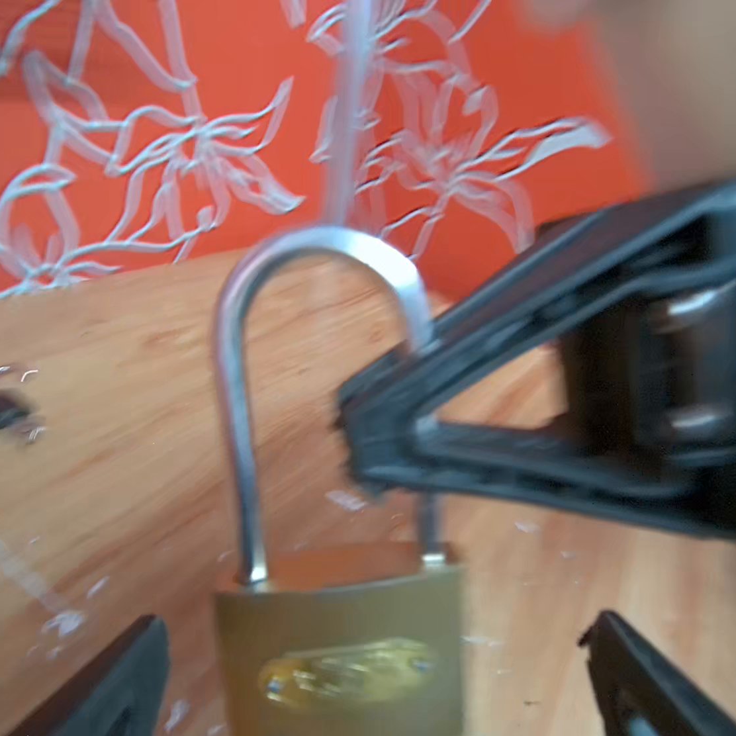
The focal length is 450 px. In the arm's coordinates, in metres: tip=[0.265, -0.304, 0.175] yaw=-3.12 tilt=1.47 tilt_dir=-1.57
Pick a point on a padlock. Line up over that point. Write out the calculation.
Padlock: pixel (339, 630)
Spot straight below the gripper: (370, 641)
Offset right in the image ≈ -0.007 m
Offset up in the image ≈ 0.002 m
Image right, in the arm's axes = (cos(yaw), sin(yaw)) = (cos(-3.12), sin(-3.12)) = (-1.000, -0.022)
Image up, in the arm's axes = (-sin(yaw), cos(yaw)) = (0.022, -1.000)
Move = offset right * image right + offset up * image up = -0.007 * (-1.000, -0.022) + 0.002 * (0.022, -1.000) = (0.007, -0.002) m
Goal = tip + move = (0.265, -0.304) + (0.007, -0.002) = (0.272, -0.306) m
Length of the move = sqrt(0.007^2 + (-0.002)^2) = 0.007 m
Already lined up (within 0.02 m)? 0.007 < 0.02, so yes
